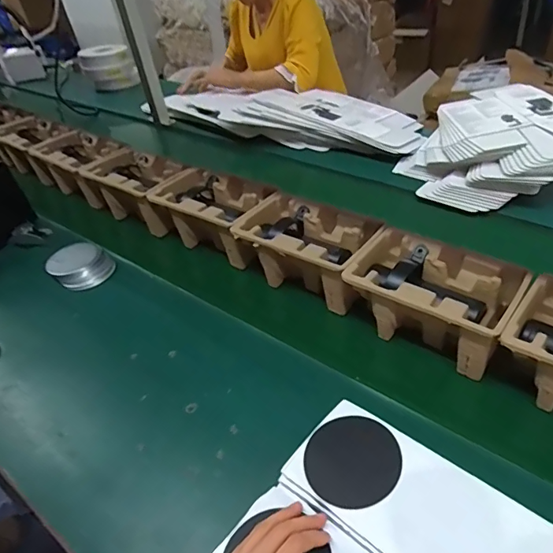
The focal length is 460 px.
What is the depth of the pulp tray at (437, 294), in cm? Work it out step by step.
Endpoints: (352, 258), (505, 327)
Physical size ≈ 24.1 cm
Apparent size = sqrt((505 - 352)^2 + (327 - 258)^2) = 168 px
Distance from the camera = focal length * physical size / apparent size = 460 * 24.1 / 168 = 66.0 cm
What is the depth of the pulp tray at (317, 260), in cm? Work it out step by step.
Endpoints: (231, 226), (346, 266)
Physical size ≈ 20.5 cm
Apparent size = sqrt((346 - 231)^2 + (266 - 226)^2) = 122 px
Distance from the camera = focal length * physical size / apparent size = 460 * 20.5 / 122 = 77.3 cm
